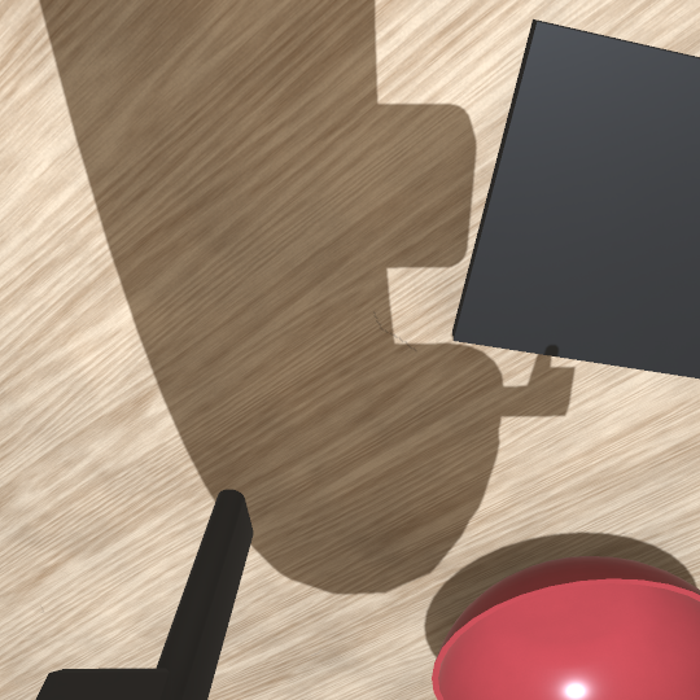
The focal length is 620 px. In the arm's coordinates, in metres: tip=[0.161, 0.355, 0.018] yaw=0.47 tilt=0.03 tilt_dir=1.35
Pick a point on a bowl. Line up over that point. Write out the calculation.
Bowl: pixel (589, 637)
Spot straight below the gripper: (449, 241)
Offset right in the image ≈ 0.077 m
Offset up in the image ≈ -0.221 m
Image right, in the arm's axes = (cos(yaw), sin(yaw)) = (cos(0.47), sin(0.47)) = (0.892, 0.453)
Image up, in the arm's axes = (-sin(yaw), cos(yaw)) = (-0.453, 0.892)
Move = offset right × image right + offset up × image up = 0.077 × (0.892, 0.453) + (-0.221) × (-0.453, 0.892) = (0.169, -0.162) m
Target = tip + move = (0.161, 0.355) + (0.169, -0.162) = (0.330, 0.193) m
Distance to move = √(0.169² + (-0.162)²) = 0.234 m
Lined up before the move (within 0.02 m)? 0.234 ≥ 0.02, so no
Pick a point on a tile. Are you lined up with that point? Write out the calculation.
Tile: pixel (646, 202)
Spot straight below the gripper: (449, 241)
Offset right in the image ≈ 0.060 m
Offset up in the image ≈ 0.016 m
Image right, in the arm's axes = (cos(yaw), sin(yaw)) = (cos(0.47), sin(0.47)) = (0.892, 0.453)
Image up, in the arm's axes = (-sin(yaw), cos(yaw)) = (-0.453, 0.892)
Move = offset right × image right + offset up × image up = 0.060 × (0.892, 0.453) + 0.016 × (-0.453, 0.892) = (0.046, 0.041) m
Target = tip + move = (0.161, 0.355) + (0.046, 0.041) = (0.207, 0.396) m
Distance to move = √(0.046² + 0.041²) = 0.062 m
Lined up (within 0.02 m)? 0.062 ≥ 0.02, so no
